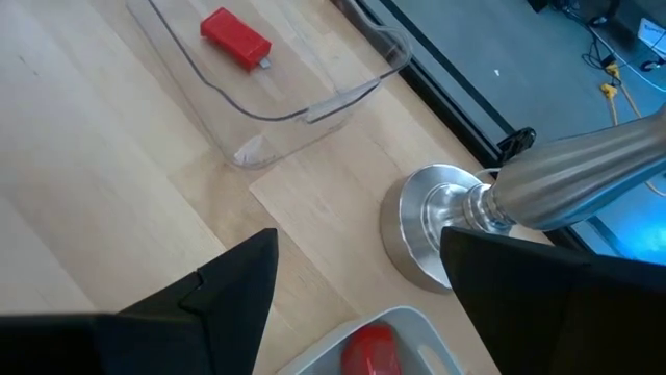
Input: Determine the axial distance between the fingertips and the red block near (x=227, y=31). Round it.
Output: 11 inches
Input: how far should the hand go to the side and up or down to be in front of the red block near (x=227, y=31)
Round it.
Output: Left by 5 inches, up by 3 inches
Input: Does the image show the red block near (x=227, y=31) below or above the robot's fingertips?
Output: Above
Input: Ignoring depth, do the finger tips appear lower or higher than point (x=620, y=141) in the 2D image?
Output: Lower
